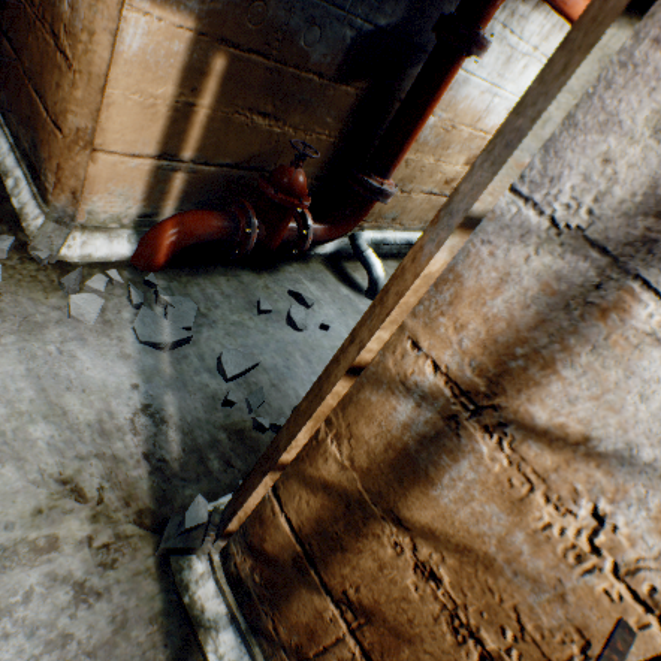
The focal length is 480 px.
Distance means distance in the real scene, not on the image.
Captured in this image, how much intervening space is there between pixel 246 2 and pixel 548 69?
184cm

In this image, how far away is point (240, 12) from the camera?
2131 millimetres

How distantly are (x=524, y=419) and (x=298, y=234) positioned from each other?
263cm

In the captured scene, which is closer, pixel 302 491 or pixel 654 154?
pixel 654 154

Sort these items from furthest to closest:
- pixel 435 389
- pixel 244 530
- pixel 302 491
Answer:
pixel 244 530 → pixel 302 491 → pixel 435 389

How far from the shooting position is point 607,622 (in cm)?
81

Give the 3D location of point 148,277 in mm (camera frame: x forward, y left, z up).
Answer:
(2586, 1031, 301)

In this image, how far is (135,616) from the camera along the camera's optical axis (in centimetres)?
150

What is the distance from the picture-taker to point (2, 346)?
74.7 inches

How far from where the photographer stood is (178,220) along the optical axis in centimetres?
268

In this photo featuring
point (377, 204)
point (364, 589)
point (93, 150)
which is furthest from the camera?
point (377, 204)

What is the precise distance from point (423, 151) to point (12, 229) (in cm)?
299

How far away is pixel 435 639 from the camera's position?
103 centimetres

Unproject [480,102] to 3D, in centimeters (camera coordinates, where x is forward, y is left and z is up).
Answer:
(383, -116, 180)

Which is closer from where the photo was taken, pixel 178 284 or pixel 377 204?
pixel 178 284

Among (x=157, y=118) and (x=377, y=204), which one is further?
(x=377, y=204)

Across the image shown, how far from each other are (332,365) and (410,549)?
1.44 ft

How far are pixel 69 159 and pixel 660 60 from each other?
234cm

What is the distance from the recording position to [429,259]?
3.07 ft

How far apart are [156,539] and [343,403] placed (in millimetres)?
1038

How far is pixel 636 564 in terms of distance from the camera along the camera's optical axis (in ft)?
2.54

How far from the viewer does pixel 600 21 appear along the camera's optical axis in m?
0.73

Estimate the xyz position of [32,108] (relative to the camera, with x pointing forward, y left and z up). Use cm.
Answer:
(239, 162, 121)
